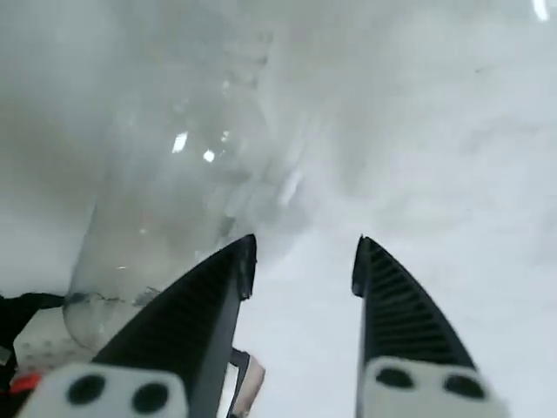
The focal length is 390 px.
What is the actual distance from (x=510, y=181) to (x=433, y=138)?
3.1 cm

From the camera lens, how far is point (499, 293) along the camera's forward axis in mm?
152

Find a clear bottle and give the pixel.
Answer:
(175,192)

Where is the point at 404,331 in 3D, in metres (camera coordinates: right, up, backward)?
(0.027, -0.028, -0.092)

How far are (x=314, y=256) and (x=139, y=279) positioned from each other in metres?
0.07

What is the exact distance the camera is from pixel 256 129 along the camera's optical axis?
0.13 m

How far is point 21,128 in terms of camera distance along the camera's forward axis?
5.26 inches

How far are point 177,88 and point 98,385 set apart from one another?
86 millimetres

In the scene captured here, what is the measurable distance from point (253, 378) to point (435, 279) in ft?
0.33

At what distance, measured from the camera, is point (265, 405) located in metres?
0.20

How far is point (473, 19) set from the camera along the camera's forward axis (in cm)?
10.8

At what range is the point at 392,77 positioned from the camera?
0.384 feet

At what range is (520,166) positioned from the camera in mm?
128

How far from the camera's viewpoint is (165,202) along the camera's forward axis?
144 millimetres

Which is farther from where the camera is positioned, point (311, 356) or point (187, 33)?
point (311, 356)

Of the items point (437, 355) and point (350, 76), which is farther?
point (350, 76)

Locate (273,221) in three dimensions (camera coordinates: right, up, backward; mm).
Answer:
(-5, -5, -143)

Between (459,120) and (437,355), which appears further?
(459,120)
